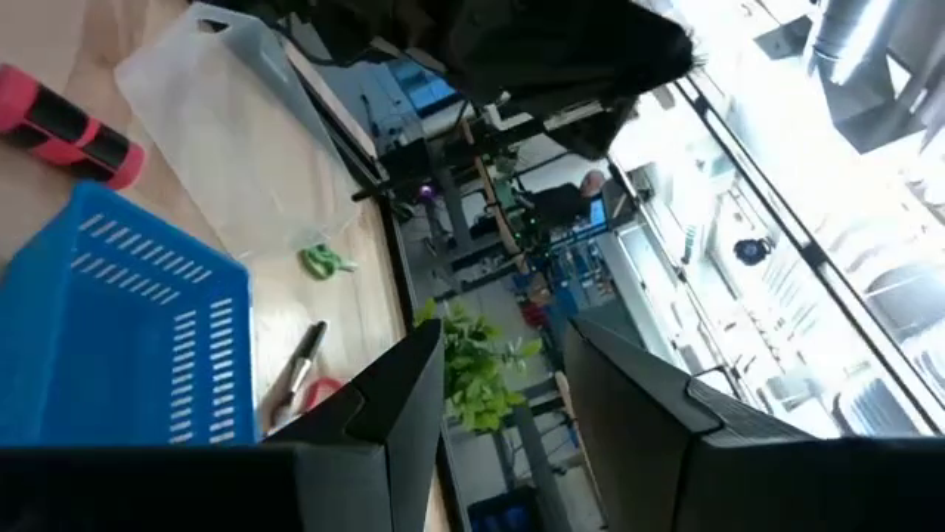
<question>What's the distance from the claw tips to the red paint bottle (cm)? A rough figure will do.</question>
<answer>29 cm</answer>
